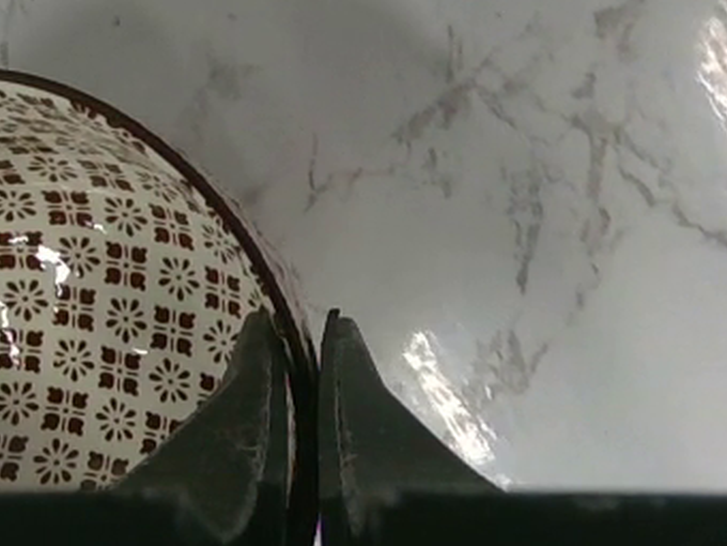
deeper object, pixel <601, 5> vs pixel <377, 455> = pixel <601, 5>
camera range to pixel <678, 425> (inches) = 6.8
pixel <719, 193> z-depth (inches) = 6.1
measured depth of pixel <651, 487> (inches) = 7.0
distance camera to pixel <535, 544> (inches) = 1.3
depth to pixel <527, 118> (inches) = 6.3
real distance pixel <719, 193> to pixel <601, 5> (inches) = 1.6
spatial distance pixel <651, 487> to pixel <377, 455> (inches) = 4.3
